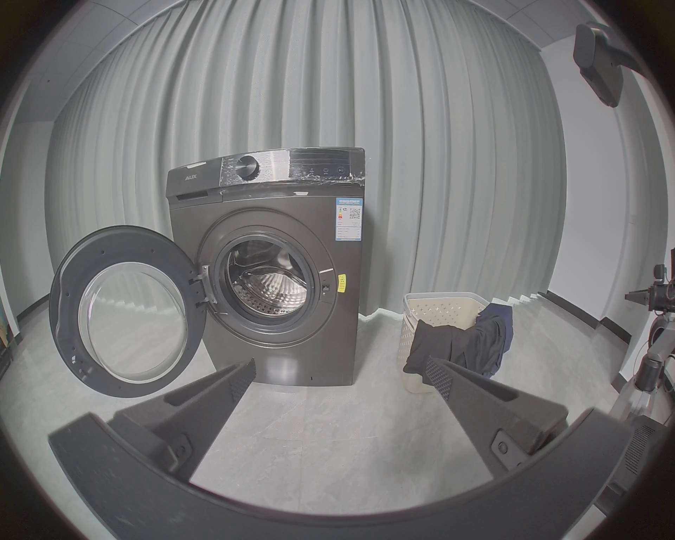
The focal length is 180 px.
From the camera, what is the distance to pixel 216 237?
47.5cm

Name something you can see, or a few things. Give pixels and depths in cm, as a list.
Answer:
- cream laundry basket (439,309): 75.8 cm
- grey washing machine (275,260): 81.5 cm

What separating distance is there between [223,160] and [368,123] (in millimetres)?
808

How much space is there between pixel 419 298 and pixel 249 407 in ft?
2.706

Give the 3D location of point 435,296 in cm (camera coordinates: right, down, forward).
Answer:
(43.9, 11.7, 74.2)

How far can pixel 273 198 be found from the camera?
43.3 cm

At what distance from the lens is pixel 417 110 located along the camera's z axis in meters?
0.757

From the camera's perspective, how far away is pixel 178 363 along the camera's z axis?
0.385 m

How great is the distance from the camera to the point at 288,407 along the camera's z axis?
58.6 cm

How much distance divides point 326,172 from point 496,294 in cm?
170.0

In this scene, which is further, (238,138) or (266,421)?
(238,138)

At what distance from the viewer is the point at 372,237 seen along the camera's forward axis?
99.9 centimetres

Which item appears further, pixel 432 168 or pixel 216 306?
pixel 432 168

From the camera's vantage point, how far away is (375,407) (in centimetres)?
58.7

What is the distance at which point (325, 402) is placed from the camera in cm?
61.6

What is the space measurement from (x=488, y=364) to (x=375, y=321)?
0.735 m

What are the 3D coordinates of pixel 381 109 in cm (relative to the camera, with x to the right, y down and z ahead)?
(24.2, -85.8, 75.9)

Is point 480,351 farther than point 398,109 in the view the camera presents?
No
